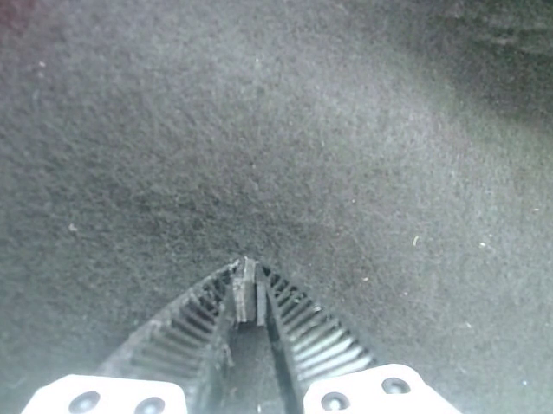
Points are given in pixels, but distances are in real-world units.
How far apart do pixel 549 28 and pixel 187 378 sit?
149 millimetres

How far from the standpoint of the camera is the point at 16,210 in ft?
0.375

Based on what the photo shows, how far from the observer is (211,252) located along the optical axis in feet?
0.422

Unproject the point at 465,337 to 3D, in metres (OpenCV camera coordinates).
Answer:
(0.059, 0.041, 0.126)

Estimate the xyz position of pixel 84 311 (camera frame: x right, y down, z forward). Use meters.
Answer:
(-0.060, 0.033, 0.124)

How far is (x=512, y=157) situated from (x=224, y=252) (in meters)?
0.097

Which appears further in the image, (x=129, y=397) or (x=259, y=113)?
(x=259, y=113)

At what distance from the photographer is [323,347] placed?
9.8cm

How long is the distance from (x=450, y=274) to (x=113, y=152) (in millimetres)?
111

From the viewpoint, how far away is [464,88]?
0.129 metres

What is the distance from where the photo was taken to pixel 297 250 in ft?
0.409

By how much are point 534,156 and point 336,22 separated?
7.7 cm

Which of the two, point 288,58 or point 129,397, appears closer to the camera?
point 129,397

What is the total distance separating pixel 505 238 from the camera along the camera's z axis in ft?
0.416

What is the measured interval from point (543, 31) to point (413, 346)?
108 millimetres

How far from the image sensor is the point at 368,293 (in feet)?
0.404

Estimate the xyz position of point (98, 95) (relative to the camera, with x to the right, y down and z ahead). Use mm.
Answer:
(-54, -34, 119)

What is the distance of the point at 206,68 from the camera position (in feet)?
0.407

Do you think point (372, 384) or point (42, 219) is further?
point (42, 219)

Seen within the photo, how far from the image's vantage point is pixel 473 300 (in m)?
0.126
